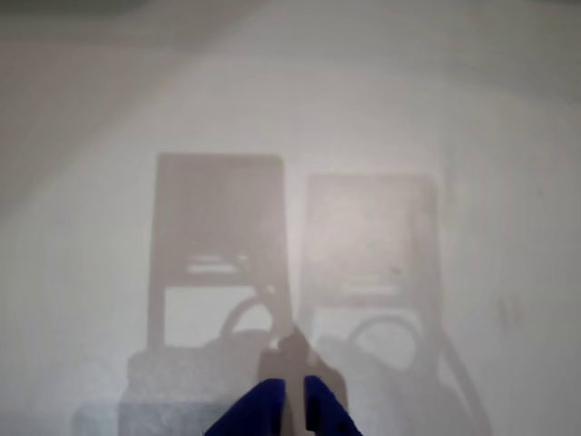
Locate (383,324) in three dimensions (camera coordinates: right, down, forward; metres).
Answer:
(0.032, 0.035, 0.108)

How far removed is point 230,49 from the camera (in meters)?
0.134

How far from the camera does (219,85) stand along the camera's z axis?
0.129 m

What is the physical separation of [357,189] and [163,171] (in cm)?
7.4

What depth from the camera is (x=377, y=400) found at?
10.2cm

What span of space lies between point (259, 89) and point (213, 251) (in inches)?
2.72

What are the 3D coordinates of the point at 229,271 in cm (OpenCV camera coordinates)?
(-2.1, 1.7, 11.1)

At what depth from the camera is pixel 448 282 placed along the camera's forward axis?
0.367 feet

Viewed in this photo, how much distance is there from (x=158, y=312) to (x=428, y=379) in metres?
0.093

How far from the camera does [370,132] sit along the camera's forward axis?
0.127m

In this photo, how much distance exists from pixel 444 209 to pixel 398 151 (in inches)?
1.10

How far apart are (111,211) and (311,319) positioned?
82mm

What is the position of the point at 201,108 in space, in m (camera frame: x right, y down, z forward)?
(-0.035, -0.046, 0.126)

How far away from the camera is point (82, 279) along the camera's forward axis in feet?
0.359

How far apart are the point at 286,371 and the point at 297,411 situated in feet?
0.042

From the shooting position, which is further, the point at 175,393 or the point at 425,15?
the point at 425,15

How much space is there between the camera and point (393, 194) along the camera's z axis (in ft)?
0.392

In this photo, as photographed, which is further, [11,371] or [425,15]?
[425,15]

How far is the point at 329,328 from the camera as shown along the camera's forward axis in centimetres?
10.7

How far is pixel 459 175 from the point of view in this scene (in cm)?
12.2
